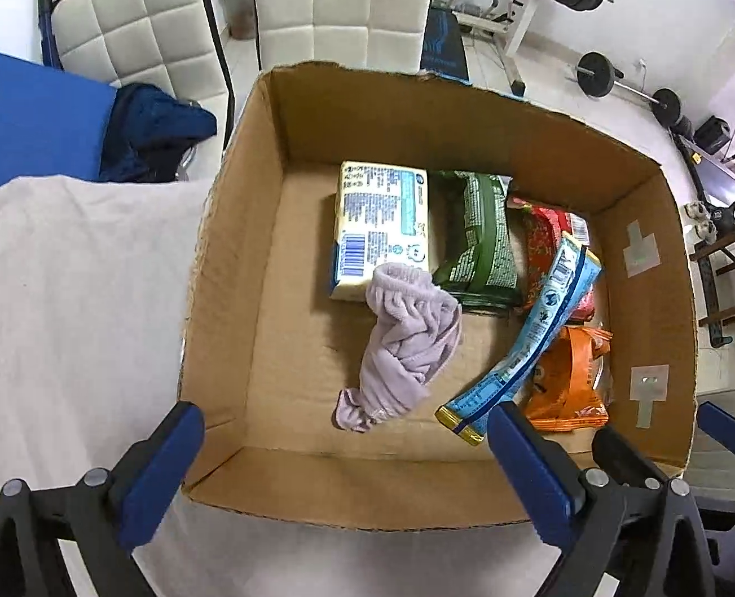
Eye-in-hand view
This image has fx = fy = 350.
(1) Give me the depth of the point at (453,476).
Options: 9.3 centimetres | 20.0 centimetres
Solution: 20.0 centimetres
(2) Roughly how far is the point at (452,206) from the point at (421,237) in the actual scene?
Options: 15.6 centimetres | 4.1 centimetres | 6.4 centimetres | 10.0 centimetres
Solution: 6.4 centimetres
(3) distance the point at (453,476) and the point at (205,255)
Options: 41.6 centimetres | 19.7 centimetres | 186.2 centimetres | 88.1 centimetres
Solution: 19.7 centimetres
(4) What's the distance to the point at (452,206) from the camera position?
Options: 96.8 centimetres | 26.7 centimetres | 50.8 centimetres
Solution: 26.7 centimetres
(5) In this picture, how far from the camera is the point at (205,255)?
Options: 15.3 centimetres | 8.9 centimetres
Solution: 15.3 centimetres
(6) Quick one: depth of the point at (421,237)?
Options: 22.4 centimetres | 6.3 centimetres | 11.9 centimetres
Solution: 22.4 centimetres
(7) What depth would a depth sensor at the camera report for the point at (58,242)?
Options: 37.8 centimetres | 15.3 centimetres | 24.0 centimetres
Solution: 24.0 centimetres
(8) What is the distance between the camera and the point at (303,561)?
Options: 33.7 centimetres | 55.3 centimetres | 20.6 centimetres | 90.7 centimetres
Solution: 20.6 centimetres
